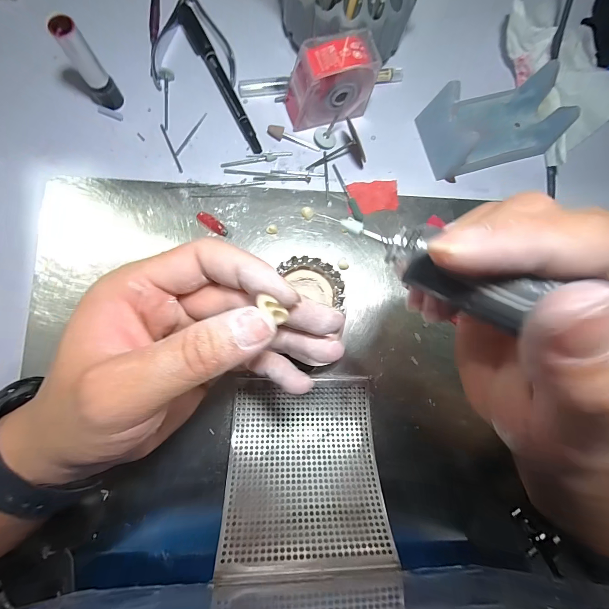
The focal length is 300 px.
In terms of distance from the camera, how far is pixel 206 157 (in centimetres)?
24.6

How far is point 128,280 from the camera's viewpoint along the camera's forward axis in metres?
0.13

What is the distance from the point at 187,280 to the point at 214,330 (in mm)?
30

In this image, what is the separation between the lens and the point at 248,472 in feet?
0.64

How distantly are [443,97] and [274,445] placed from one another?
28.7 centimetres

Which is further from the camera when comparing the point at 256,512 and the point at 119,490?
the point at 119,490

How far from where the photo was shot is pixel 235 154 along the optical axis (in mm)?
248

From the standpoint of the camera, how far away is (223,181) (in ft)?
0.80

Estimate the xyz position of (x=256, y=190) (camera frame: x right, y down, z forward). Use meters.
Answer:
(-0.039, -0.092, 0.245)

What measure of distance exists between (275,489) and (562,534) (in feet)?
0.55

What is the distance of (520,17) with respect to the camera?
25.3 centimetres

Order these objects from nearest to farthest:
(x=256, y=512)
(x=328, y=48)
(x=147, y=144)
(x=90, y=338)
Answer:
1. (x=90, y=338)
2. (x=256, y=512)
3. (x=328, y=48)
4. (x=147, y=144)

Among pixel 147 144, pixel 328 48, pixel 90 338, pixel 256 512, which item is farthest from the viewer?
pixel 147 144

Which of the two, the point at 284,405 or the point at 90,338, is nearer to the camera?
the point at 90,338

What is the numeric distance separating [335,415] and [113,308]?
0.520ft

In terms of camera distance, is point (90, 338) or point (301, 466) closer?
point (90, 338)

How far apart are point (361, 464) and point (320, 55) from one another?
0.926ft

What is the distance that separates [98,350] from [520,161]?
0.34 metres

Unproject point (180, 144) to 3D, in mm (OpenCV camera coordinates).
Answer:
(-101, -129, 245)

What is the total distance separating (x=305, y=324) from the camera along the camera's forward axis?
0.13 m

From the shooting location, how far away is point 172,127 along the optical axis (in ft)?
0.81

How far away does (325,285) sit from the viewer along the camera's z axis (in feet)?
0.62

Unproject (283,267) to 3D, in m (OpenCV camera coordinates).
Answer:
(-0.012, -0.022, 0.177)
